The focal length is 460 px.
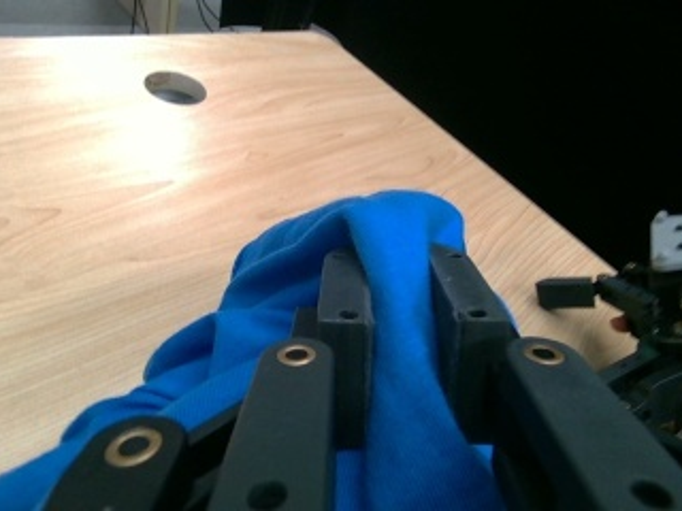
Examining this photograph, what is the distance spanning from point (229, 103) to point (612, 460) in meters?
0.403

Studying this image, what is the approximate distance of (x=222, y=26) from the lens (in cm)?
141.0

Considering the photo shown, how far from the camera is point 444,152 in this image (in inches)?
18.82

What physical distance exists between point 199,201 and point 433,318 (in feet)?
0.828

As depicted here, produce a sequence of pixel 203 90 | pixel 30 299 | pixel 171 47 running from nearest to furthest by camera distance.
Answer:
pixel 30 299, pixel 203 90, pixel 171 47

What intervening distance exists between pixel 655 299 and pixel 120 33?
5.563 ft

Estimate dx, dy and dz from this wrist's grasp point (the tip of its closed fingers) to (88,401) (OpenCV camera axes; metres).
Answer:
(-0.123, 0.057, 0.092)

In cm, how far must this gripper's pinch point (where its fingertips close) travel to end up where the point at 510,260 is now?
30.7

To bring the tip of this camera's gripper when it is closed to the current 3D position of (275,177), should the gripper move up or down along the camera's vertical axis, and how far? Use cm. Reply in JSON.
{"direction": "up", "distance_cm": 6.7}

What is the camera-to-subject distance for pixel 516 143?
3.665 feet

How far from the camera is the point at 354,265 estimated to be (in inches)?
3.95

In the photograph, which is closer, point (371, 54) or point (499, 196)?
point (499, 196)

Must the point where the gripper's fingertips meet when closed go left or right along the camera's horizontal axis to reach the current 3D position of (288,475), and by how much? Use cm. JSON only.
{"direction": "left", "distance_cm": 1.7}

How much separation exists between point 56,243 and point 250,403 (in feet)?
0.786

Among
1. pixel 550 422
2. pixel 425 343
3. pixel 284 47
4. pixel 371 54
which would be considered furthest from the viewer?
pixel 371 54

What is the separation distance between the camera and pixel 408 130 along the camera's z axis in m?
0.484

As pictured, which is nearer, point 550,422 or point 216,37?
point 550,422

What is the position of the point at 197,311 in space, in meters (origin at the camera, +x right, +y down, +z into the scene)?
(-0.079, 0.031, 0.255)

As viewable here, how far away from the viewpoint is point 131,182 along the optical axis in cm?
30.1

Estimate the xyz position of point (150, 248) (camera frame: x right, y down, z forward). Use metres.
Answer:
(-0.111, -0.004, 0.271)

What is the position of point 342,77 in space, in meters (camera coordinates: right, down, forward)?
(0.002, -0.199, 0.515)

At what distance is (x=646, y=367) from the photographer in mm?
256

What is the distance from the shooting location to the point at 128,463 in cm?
5.6

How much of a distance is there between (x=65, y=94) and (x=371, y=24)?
1217mm

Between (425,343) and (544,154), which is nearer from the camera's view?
(425,343)

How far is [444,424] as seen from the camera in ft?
0.248

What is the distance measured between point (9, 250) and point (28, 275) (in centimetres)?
2.0
